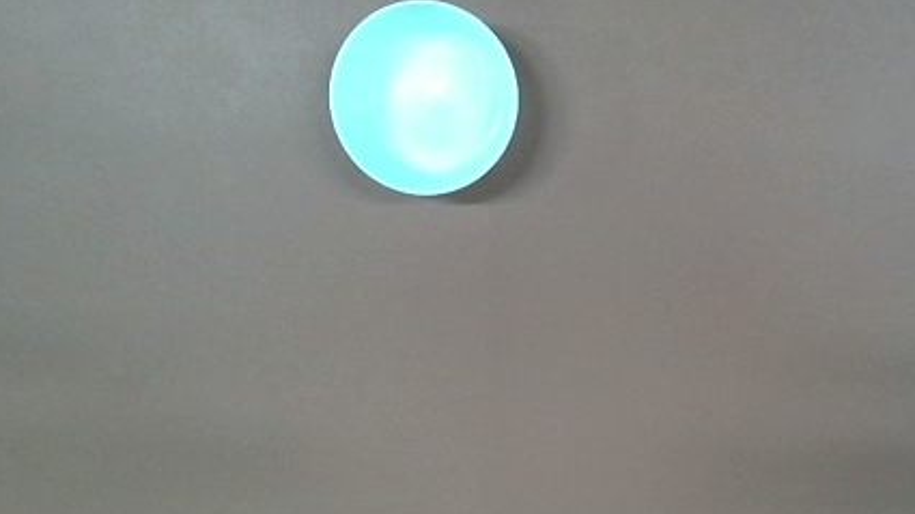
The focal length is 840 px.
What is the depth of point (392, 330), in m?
0.591
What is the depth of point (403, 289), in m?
0.585
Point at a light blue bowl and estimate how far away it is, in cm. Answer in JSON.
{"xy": [425, 78], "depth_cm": 55.2}
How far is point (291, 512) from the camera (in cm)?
61.7
